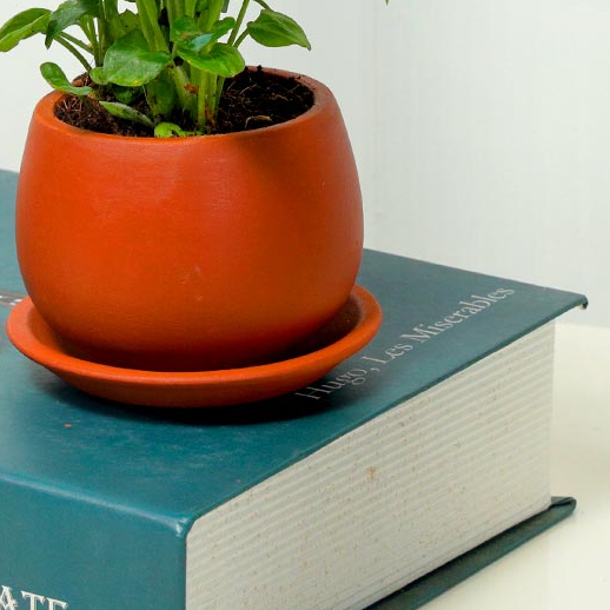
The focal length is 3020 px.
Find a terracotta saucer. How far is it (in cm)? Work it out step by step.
Position in the image: (199, 379)
Endpoints: (24, 355), (375, 335)
Apparent span = √((375 − 24)² + (355 − 335)²) = 352 px
True span ≈ 9.8 cm
Depth = focal length × true span / apparent span = 3020 × 9.8 / 352 = 84.1 cm
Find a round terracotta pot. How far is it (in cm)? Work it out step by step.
Position in the image: (191, 238)
Endpoints: (20, 247), (360, 227)
Apparent span = √((360 − 20)² + (247 − 227)²) = 341 px
True span ≈ 9.3 cm
Depth = focal length × true span / apparent span = 3020 × 9.3 / 341 = 82.4 cm
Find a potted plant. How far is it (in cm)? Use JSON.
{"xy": [168, 83], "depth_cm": 84.5}
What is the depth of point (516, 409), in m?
0.920
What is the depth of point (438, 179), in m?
1.263
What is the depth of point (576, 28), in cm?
120.8
